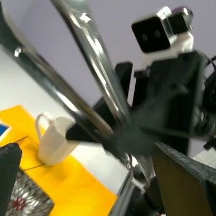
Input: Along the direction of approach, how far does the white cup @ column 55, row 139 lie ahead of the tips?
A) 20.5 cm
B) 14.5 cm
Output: A)
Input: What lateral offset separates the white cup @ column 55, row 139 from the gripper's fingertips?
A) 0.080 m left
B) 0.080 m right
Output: A)
